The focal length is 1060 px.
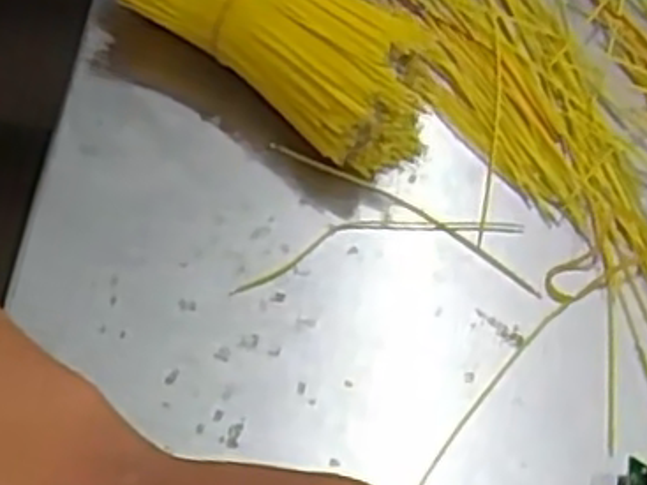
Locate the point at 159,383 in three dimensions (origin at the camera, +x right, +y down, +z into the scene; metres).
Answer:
(-0.047, 0.040, 0.304)

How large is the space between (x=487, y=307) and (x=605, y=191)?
55mm

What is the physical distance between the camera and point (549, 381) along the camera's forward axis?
0.308m

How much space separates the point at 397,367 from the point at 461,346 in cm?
2.0

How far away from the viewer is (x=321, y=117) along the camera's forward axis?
0.318 metres

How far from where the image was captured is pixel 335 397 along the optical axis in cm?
30.4

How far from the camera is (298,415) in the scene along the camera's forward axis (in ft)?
0.987

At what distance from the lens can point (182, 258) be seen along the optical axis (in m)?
0.323

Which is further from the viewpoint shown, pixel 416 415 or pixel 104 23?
pixel 104 23

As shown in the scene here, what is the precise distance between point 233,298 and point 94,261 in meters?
0.044

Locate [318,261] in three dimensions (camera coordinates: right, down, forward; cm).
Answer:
(-0.2, 0.6, 32.3)

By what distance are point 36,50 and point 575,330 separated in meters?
1.201

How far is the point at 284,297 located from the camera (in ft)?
1.039

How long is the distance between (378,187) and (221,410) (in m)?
0.089

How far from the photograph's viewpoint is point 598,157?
0.337m

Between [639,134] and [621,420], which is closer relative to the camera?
[621,420]

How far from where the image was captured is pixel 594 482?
0.298m

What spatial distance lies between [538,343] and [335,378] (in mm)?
61

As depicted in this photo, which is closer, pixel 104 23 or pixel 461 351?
pixel 461 351

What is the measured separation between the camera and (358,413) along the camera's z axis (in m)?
0.302

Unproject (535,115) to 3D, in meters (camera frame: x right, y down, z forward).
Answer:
(0.069, -0.042, 0.345)
